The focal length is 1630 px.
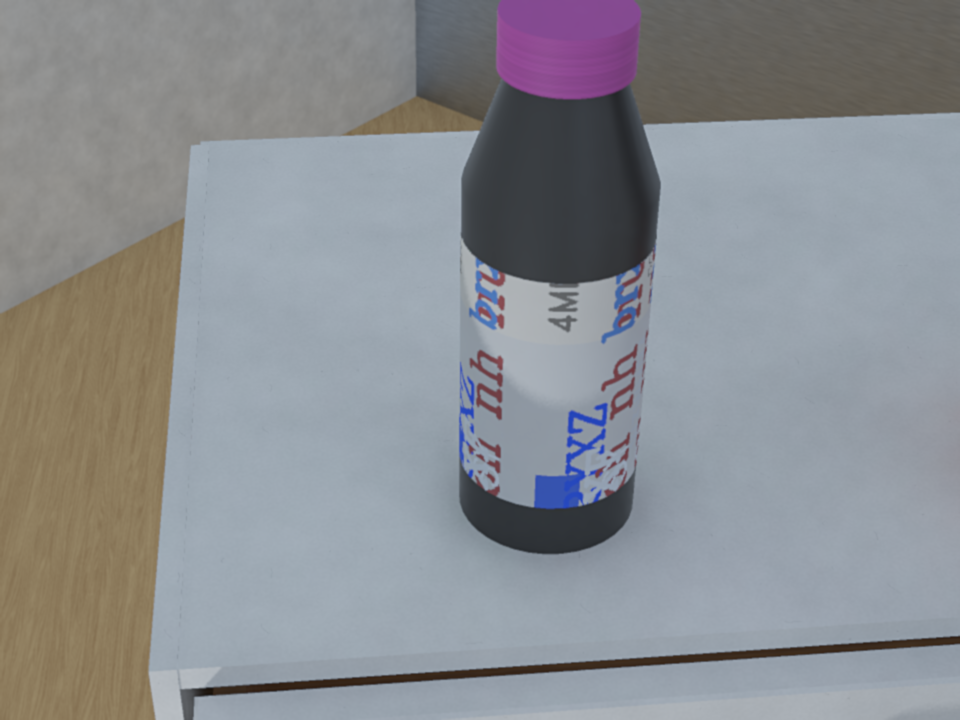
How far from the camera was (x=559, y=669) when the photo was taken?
533 millimetres

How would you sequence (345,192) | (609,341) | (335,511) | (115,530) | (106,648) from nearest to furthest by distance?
(609,341), (335,511), (345,192), (106,648), (115,530)

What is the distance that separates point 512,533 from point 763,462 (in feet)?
0.248

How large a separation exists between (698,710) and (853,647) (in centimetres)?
18.2

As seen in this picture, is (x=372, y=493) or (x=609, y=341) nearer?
(x=609, y=341)

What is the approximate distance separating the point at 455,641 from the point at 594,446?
0.056 m

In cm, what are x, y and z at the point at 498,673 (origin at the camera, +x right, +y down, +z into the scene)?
(0.6, 10.2, 53.1)

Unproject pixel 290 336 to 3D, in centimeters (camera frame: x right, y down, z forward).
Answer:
(-5.5, -0.7, 47.5)

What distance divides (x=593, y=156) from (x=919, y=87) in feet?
9.782

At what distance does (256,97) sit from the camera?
362.0cm

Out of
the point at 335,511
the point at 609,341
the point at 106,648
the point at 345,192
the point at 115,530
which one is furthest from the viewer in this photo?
the point at 115,530

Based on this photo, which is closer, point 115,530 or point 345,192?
point 345,192

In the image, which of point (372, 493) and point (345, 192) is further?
point (345, 192)

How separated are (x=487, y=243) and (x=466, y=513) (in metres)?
0.084

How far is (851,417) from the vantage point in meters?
0.447

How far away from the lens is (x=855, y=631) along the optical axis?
0.384 meters

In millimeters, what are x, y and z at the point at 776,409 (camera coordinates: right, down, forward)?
(82, 14, 449)

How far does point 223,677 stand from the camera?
14.59 inches

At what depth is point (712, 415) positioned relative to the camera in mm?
447

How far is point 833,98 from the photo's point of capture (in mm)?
3302

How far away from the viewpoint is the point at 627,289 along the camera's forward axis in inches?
14.24

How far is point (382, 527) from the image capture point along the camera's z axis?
40.8 cm

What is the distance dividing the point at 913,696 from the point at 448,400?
0.147m
